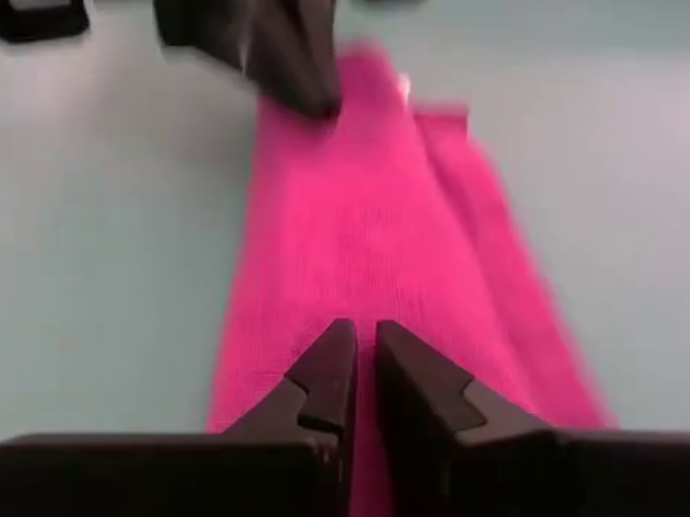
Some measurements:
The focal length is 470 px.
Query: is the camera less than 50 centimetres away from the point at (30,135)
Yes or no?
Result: Yes.
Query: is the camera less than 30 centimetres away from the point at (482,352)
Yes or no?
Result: Yes.
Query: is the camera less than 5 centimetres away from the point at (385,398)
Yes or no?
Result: No.
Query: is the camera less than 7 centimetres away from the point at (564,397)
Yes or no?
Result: No.
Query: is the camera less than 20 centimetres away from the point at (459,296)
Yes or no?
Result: Yes.
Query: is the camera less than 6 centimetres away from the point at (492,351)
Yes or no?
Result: No.
